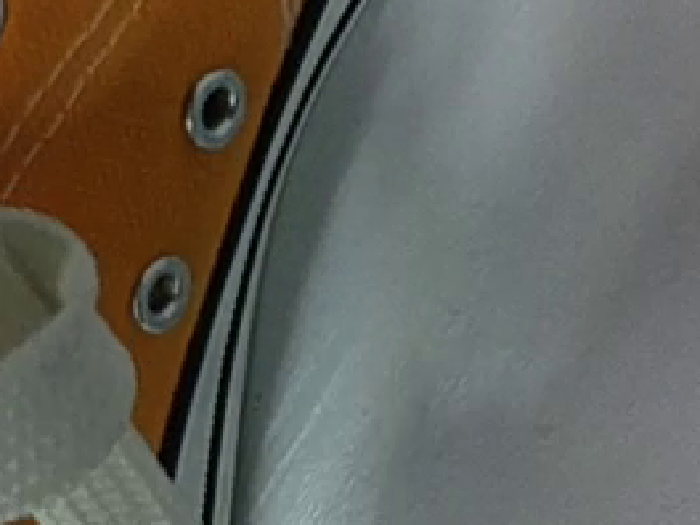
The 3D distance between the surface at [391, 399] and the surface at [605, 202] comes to 4 cm.
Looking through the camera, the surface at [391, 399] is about 13 cm away.
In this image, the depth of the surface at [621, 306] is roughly 12 cm.
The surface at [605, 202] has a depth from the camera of 12 cm.
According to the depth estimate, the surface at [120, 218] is 9 cm from the camera.
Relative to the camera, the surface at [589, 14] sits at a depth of 12 cm.
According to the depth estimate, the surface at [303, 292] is 13 cm from the camera.
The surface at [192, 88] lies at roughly 9 cm from the camera.
